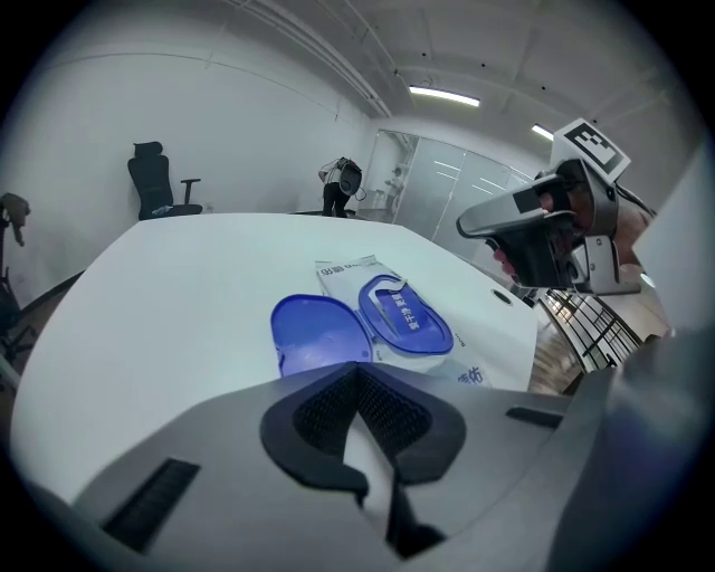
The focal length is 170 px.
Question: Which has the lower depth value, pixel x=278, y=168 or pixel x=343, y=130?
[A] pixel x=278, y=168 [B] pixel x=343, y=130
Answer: A

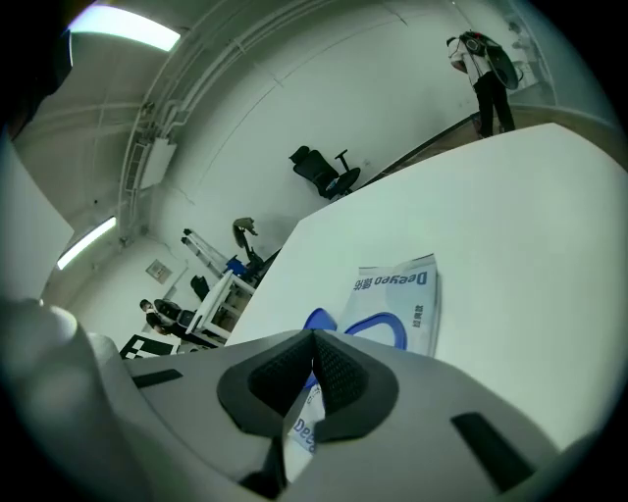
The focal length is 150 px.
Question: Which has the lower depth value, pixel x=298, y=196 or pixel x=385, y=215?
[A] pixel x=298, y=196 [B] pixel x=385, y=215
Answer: B

